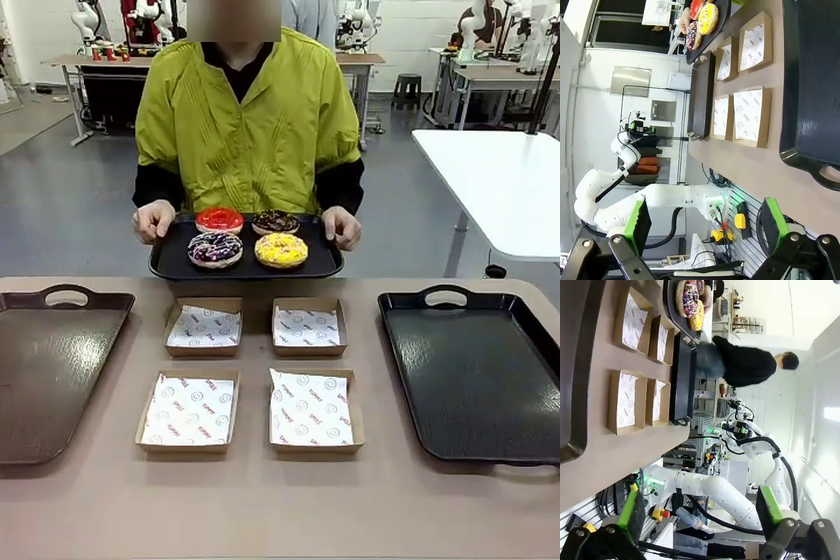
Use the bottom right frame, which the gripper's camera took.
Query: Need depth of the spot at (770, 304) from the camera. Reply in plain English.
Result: Along the camera's viewing axis, the spot at (770, 304) is 3.79 metres out.
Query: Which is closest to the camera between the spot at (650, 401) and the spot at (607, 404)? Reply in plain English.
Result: Of the spot at (650, 401) and the spot at (607, 404), the camera is closer to the spot at (607, 404).
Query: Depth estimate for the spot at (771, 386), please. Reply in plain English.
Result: Looking through the camera, the spot at (771, 386) is about 4.75 metres away.
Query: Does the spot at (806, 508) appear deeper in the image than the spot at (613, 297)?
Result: yes
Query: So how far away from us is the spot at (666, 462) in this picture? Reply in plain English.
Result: The z-distance from the camera to the spot at (666, 462) is 2.63 metres.
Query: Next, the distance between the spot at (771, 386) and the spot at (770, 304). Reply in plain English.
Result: The estimated distance from the spot at (770, 304) to the spot at (771, 386) is 1.90 metres.
